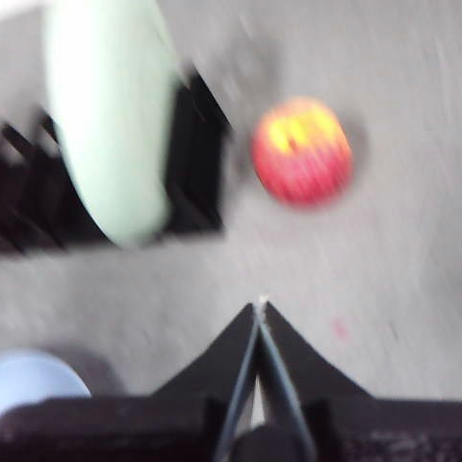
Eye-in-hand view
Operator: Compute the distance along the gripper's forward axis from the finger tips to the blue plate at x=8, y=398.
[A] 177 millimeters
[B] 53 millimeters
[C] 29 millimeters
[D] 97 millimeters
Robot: A
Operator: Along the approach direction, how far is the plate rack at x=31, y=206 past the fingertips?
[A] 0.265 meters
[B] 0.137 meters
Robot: A
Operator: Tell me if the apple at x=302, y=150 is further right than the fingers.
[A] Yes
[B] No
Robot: A
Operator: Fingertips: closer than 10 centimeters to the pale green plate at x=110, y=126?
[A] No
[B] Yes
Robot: A
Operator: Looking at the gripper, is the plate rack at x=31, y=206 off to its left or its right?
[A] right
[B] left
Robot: B
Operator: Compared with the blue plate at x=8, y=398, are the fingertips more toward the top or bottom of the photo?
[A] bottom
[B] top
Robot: B
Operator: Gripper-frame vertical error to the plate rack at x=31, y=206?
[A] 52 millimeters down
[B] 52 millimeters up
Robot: A
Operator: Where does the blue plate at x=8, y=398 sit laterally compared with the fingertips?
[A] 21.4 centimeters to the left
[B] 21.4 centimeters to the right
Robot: A
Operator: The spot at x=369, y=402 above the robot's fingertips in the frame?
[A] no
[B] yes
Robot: A
